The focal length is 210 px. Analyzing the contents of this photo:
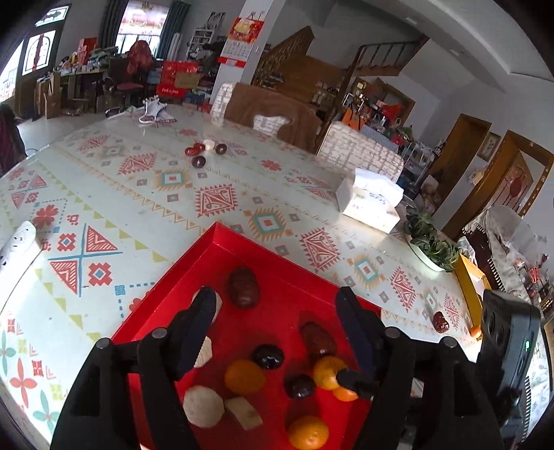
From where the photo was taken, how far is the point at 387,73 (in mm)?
3137

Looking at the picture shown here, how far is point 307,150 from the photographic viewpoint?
870mm

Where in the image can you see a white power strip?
(17, 246)

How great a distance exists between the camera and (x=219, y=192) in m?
0.35

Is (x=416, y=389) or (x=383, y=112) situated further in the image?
(x=383, y=112)

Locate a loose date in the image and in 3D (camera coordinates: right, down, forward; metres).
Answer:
(440,322), at (0.302, 0.163, 0.278)

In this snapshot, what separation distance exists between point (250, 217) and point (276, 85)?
3.65 metres

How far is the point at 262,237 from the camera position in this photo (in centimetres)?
30.7

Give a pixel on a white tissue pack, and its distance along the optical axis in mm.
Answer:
(372, 203), 412 mm

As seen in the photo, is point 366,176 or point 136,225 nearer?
point 136,225

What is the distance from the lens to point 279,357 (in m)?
0.17

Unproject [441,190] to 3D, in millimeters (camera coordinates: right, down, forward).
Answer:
(2768, -720, 2737)

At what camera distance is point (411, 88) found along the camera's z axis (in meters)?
3.12

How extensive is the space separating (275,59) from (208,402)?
4.09m

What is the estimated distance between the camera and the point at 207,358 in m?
0.15

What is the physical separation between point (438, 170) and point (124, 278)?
170.18 inches

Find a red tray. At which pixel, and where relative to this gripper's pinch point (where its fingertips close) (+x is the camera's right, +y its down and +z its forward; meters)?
(277,273), offset (0.002, 0.014, 0.124)

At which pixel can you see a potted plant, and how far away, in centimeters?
[429,242], 43.7 centimeters

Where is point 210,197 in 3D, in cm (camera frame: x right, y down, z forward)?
(-10.7, -5.9, 32.9)

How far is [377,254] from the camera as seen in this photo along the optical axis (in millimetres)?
382

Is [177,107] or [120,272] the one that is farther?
[177,107]

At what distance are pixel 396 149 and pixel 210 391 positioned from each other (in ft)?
10.32
